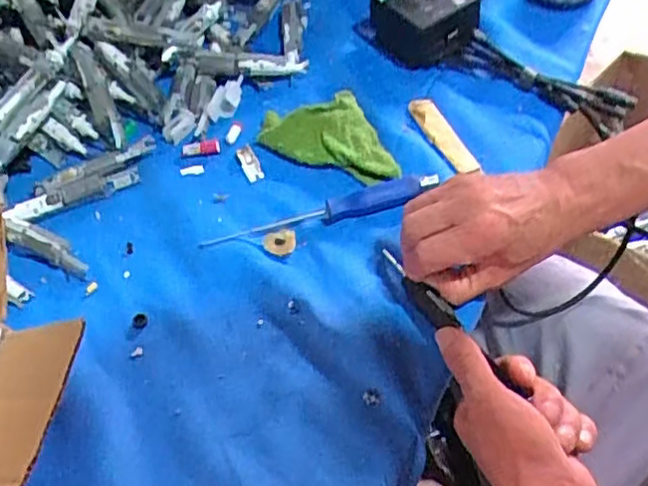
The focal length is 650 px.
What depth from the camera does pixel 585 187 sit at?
433mm

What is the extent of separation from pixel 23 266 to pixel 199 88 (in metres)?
0.218

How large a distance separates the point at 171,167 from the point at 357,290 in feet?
0.653

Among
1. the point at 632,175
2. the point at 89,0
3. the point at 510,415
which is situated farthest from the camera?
the point at 89,0

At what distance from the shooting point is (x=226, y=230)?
515 mm

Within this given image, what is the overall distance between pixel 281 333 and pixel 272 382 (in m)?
0.036

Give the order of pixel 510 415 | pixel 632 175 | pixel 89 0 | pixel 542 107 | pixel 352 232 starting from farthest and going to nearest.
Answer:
pixel 89 0
pixel 542 107
pixel 352 232
pixel 632 175
pixel 510 415

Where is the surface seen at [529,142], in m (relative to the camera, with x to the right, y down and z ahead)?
(0.170, -0.083, 0.540)

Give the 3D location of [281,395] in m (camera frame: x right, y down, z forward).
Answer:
(-0.028, 0.102, 0.435)

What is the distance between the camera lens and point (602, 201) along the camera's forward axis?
1.421ft

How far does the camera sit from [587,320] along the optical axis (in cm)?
56.0

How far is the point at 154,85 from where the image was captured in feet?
1.981

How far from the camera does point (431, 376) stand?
0.431 meters

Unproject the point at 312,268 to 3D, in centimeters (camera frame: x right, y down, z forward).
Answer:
(-0.9, 1.9, 48.7)

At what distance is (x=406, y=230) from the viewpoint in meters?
0.435

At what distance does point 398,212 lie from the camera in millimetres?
503

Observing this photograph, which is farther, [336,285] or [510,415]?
[336,285]

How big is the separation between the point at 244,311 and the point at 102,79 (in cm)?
27.0

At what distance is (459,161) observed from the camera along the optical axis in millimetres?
539

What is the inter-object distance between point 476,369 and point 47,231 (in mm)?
346

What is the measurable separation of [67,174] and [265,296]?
0.693ft

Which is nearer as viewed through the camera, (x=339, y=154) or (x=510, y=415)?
(x=510, y=415)

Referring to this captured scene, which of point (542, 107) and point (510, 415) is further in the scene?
point (542, 107)
